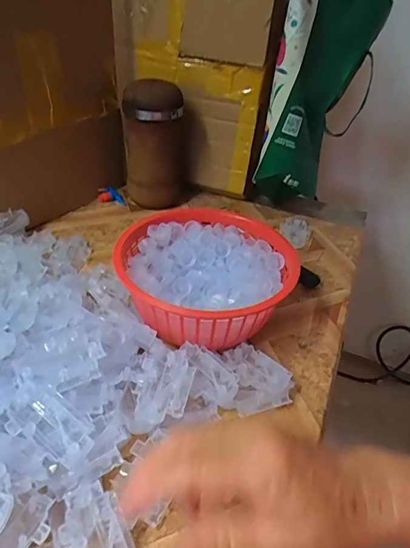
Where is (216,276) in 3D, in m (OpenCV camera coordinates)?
(0.012, 0.002, 0.466)

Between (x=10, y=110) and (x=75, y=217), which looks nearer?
(x=10, y=110)

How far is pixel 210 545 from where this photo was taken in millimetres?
221

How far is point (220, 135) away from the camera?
698 mm

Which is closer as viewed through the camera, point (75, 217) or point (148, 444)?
point (148, 444)

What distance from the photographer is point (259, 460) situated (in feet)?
0.745

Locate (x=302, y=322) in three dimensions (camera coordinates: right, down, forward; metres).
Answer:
(0.112, 0.056, 0.489)

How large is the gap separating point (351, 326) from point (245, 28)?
1.134m

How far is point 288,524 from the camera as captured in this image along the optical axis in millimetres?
223

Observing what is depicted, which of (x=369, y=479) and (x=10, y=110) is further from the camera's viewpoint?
(x=10, y=110)

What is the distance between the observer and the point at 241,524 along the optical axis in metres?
0.223

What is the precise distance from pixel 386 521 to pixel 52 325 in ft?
1.019

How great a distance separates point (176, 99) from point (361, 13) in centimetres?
35.0

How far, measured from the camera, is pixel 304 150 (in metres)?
0.675

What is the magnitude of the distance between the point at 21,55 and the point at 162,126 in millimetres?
197

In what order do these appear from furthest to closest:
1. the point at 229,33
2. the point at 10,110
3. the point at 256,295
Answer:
1. the point at 229,33
2. the point at 10,110
3. the point at 256,295

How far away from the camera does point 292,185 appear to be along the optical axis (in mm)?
675

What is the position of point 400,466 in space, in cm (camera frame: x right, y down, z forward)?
(12.7, 12.4, 27.6)

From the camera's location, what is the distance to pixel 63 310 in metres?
0.408

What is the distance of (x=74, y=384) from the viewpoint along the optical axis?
34.6 cm

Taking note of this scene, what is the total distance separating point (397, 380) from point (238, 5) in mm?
1264

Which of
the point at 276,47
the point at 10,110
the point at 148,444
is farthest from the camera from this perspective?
the point at 276,47

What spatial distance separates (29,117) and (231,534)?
0.521 metres
